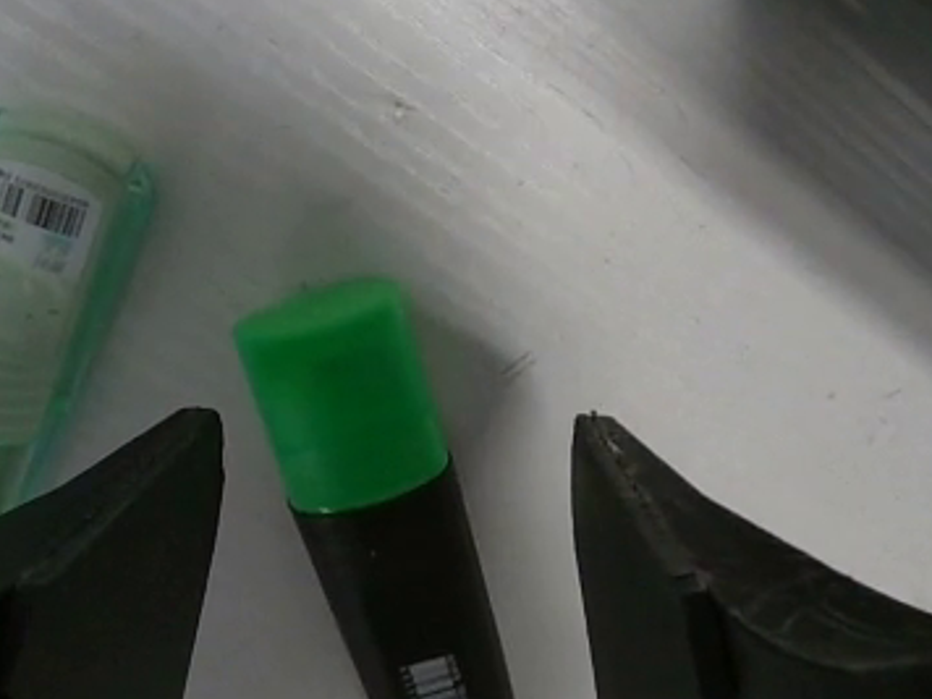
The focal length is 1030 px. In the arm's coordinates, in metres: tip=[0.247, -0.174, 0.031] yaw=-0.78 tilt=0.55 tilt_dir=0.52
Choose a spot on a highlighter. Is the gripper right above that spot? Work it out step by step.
Highlighter: at (333, 362)
Going straight down, the gripper lands at: (384, 410)
Error right in the image ≈ -0.008 m
Error up in the image ≈ 0.008 m
Image right, in the arm's axes = (cos(yaw), sin(yaw)) = (cos(-0.78), sin(-0.78)) = (0.711, -0.703)
Image up, in the arm's axes = (-sin(yaw), cos(yaw)) = (0.703, 0.711)
Move = error right × image right + error up × image up = -0.008 × (0.711, -0.703) + 0.008 × (0.703, 0.711) = (0.000, 0.011) m
Target = tip + move = (0.247, -0.174) + (0.000, 0.011) = (0.247, -0.163) m
Length of the move = √(0.000² + 0.011²) = 0.011 m
Lined up (within 0.02 m)? 0.011 < 0.02, so yes
